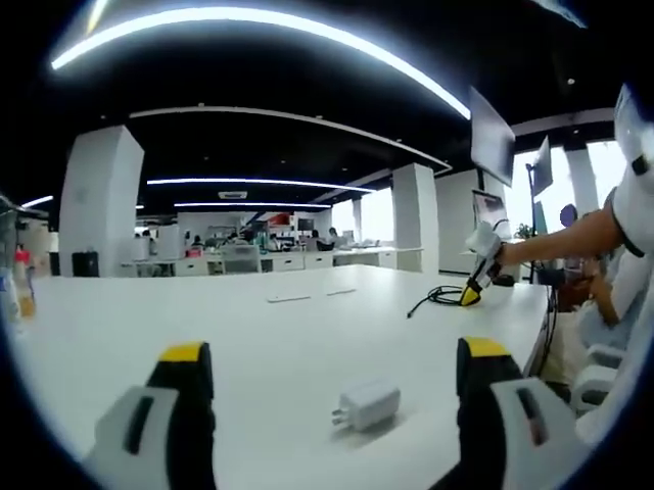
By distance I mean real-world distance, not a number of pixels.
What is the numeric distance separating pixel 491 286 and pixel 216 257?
2609 mm

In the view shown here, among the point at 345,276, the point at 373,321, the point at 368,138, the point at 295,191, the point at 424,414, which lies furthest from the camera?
the point at 295,191

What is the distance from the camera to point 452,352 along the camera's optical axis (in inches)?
10.03

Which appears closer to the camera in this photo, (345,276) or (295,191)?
(345,276)

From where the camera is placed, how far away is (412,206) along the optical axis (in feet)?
15.065

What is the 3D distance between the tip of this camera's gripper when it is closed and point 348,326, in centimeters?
30.8

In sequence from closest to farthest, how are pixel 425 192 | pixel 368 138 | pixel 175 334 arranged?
pixel 175 334 < pixel 368 138 < pixel 425 192

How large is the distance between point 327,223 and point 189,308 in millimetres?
6359

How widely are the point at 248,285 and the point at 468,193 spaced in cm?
542.7

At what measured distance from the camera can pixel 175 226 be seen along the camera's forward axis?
2.046 meters

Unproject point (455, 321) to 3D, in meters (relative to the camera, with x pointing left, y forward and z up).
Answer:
(-0.256, 0.370, -0.160)

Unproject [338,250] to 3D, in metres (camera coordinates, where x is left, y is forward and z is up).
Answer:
(-0.137, 3.826, -0.123)

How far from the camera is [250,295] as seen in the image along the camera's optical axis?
0.665 metres

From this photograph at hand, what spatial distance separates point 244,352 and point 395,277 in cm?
76.5

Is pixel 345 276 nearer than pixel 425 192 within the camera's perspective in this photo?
Yes

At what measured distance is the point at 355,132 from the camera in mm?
3212

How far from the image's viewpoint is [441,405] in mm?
150

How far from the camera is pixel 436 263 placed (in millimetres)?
4600

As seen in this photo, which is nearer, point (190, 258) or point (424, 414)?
point (424, 414)

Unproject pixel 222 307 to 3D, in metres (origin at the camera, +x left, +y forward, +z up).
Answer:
(0.296, 0.514, -0.175)

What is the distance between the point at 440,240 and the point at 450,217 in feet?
2.124

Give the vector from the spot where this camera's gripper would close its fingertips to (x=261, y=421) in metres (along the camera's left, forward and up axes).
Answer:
(0.065, 0.022, -0.121)

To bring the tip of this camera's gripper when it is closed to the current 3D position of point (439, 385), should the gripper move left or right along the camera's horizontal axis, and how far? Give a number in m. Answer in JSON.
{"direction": "right", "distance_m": 0.130}

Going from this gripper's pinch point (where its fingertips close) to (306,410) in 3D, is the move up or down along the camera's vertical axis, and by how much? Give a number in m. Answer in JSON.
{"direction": "down", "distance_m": 0.120}

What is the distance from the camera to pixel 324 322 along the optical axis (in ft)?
1.436

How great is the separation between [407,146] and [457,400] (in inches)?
170.74

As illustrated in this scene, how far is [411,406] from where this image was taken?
0.529 feet
